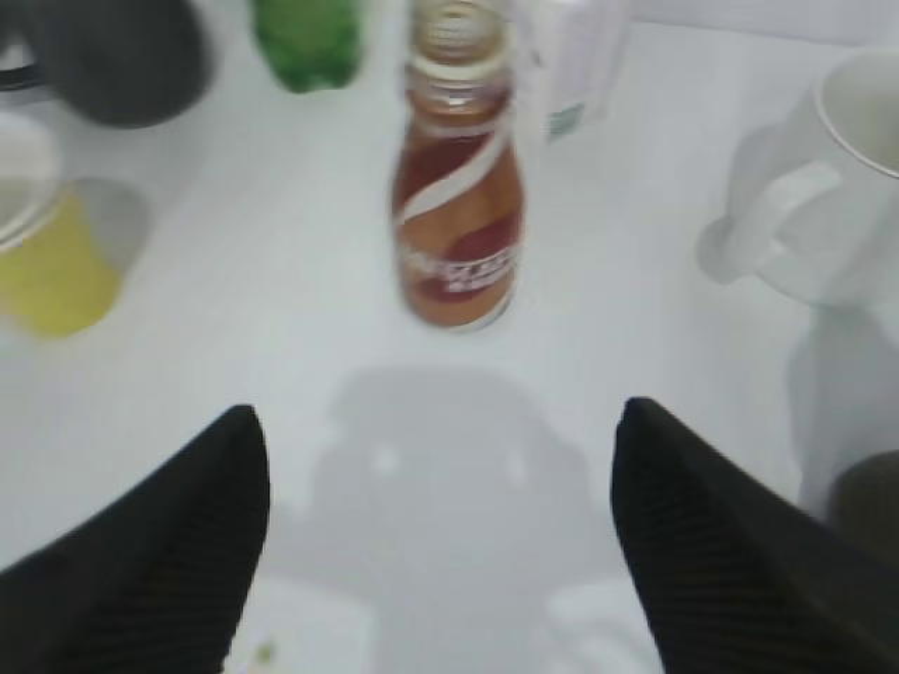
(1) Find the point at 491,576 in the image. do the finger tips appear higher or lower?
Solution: Higher.
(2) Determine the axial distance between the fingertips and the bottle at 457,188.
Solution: About 12.7 cm.
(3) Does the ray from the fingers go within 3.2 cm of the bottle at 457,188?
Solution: Yes.
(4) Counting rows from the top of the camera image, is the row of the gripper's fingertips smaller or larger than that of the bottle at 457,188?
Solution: Larger.
